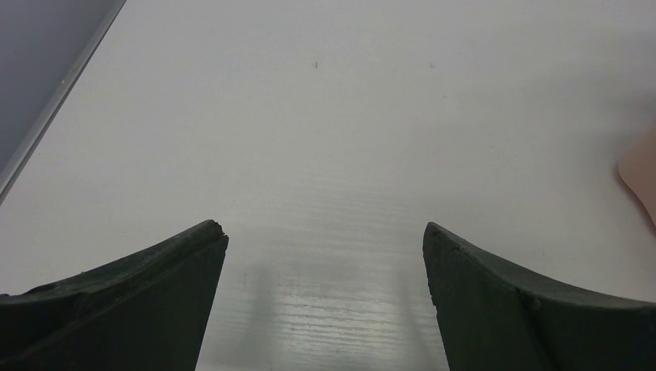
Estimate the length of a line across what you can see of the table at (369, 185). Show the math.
Real size ≈ 39.4 cm
Opposite edges: (15, 185), (620, 185)
Apparent size = 620 − 15 = 605 px
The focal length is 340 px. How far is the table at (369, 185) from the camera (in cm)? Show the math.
Depth = focal length × real size ÷ apparent size = 340 × 39.4 ÷ 605 = 22.1 cm
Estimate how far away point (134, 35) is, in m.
0.293
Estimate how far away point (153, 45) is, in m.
0.285
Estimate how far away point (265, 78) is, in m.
0.262
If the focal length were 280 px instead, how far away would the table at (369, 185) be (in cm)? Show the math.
Depth = focal length × real size ÷ apparent size = 280 × 39.4 ÷ 605 = 18.2 cm
